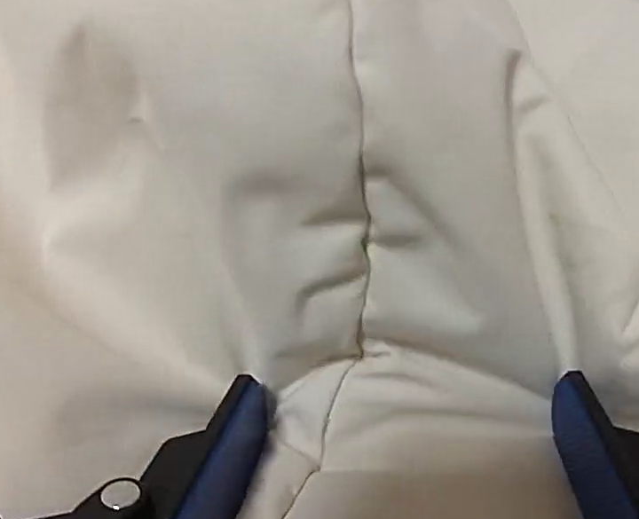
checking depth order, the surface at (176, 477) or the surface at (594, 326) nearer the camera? The surface at (176, 477).
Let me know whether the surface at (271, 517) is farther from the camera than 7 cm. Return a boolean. True
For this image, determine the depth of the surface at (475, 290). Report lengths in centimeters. Roughly 11.2 cm.
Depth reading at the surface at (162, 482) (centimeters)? Roughly 7.7 cm.
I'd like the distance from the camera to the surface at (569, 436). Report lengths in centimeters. Roughly 9.0 cm.
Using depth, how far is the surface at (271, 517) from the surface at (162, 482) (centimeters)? Roughly 2.4 cm.
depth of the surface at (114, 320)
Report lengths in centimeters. Roughly 11.0 cm.
